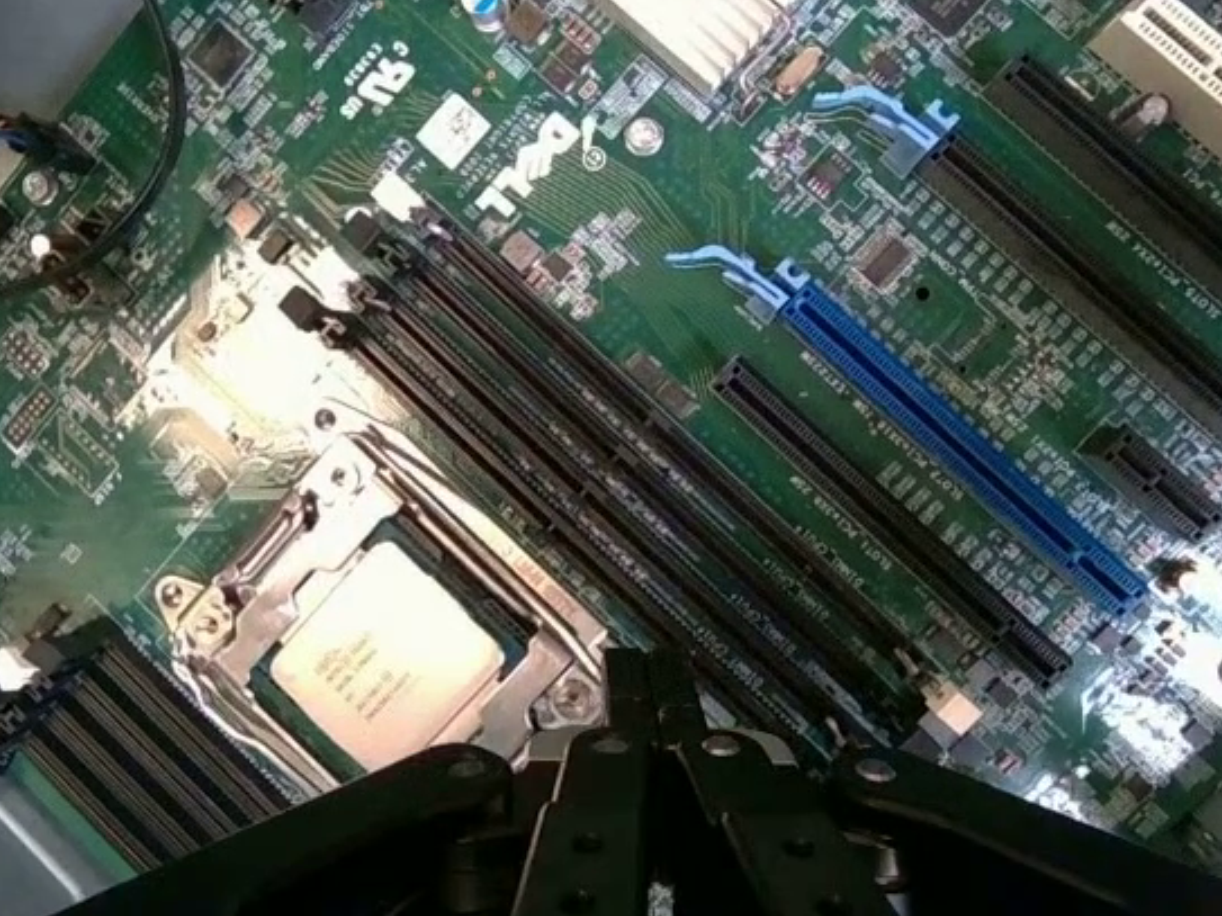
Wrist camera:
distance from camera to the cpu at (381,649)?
18.9 cm

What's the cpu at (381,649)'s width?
4.1 cm

